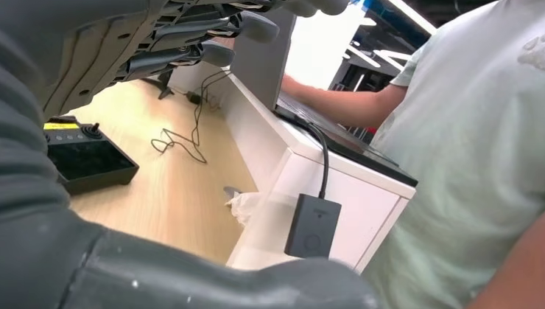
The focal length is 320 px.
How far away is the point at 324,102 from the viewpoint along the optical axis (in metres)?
0.82

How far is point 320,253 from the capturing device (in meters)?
0.38

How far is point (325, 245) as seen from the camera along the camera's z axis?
1.246 ft

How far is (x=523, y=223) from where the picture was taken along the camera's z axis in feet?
1.51

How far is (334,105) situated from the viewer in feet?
2.69
